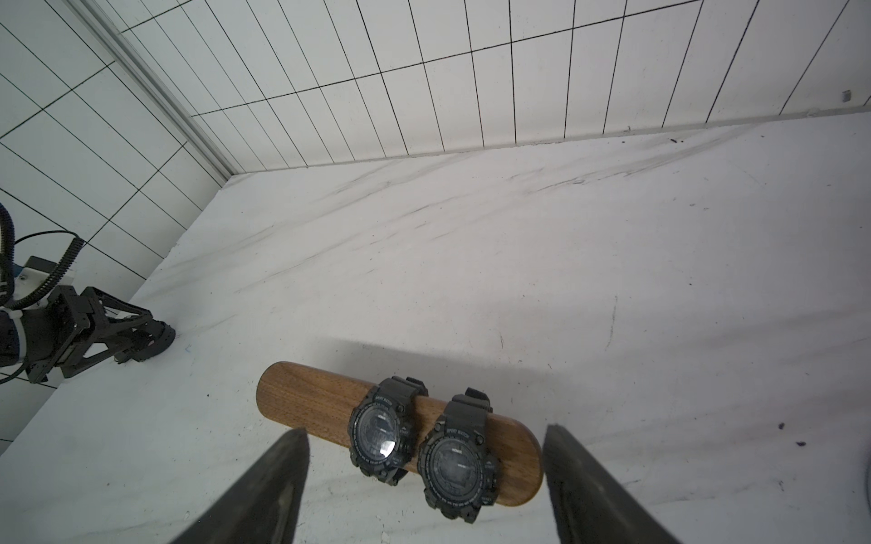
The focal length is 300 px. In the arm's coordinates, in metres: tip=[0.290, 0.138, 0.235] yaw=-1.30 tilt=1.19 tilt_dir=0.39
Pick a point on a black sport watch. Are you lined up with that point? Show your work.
Black sport watch: pixel (457, 467)
Spot straight below the gripper: (479, 498)
Error right in the image ≈ -0.012 m
Error up in the image ≈ 0.015 m
Image right, in the arm's axes = (cos(yaw), sin(yaw)) = (cos(-1.30), sin(-1.30)) = (0.267, -0.964)
Image up, in the arm's axes = (-sin(yaw), cos(yaw)) = (0.964, 0.267)
Move = error right × image right + error up × image up = -0.012 × (0.267, -0.964) + 0.015 × (0.964, 0.267) = (0.011, 0.016) m
Goal = tip + move = (0.290, 0.138) + (0.011, 0.016) = (0.301, 0.154) m
Length of the move = √(0.011² + 0.016²) = 0.019 m
Lined up (within 0.02 m)? 0.019 < 0.02, so yes
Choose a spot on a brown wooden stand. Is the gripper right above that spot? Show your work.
Brown wooden stand: pixel (306, 397)
Spot straight below the gripper: (479, 498)
Error right in the image ≈ -0.147 m
Error up in the image ≈ 0.072 m
Image right, in the arm's axes = (cos(yaw), sin(yaw)) = (cos(-1.30), sin(-1.30)) = (0.267, -0.964)
Image up, in the arm's axes = (-sin(yaw), cos(yaw)) = (0.964, 0.267)
Move = error right × image right + error up × image up = -0.147 × (0.267, -0.964) + 0.072 × (0.964, 0.267) = (0.030, 0.161) m
Goal = tip + move = (0.290, 0.138) + (0.030, 0.161) = (0.320, 0.299) m
Length of the move = √(0.030² + 0.161²) = 0.164 m
Lined up (within 0.02 m)? 0.164 ≥ 0.02, so no
